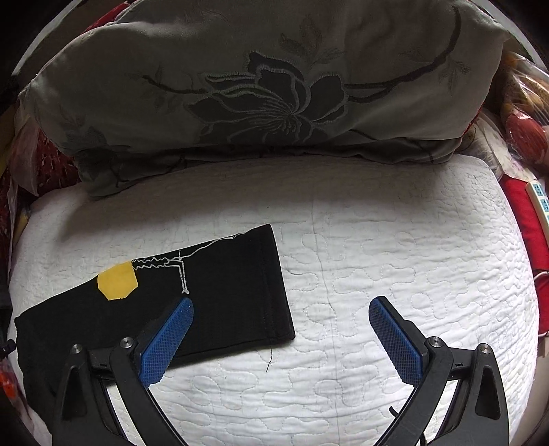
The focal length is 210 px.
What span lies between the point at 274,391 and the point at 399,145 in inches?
11.66

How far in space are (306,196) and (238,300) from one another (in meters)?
0.12

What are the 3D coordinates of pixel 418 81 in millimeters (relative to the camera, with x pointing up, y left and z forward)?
(143, -130, 125)

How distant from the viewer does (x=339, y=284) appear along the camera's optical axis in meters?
0.17

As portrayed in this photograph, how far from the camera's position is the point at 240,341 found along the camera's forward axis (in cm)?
14.1

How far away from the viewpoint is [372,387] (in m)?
0.12

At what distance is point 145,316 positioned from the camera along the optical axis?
14.8 cm

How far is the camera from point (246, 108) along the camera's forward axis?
0.575 ft

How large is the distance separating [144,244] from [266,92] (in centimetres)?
19.6

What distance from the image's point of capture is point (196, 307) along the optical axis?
0.15 meters

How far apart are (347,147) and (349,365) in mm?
234

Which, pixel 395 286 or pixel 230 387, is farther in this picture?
pixel 395 286

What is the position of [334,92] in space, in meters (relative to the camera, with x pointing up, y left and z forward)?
(0.134, -0.051, 0.159)

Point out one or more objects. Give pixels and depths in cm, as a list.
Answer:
- pants (213, 302): 15.5 cm
- grey flower-embroidered pillow (268, 86): 15.3 cm

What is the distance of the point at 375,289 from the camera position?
163 millimetres

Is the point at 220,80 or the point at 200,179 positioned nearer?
the point at 220,80

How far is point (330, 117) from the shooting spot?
0.19 meters
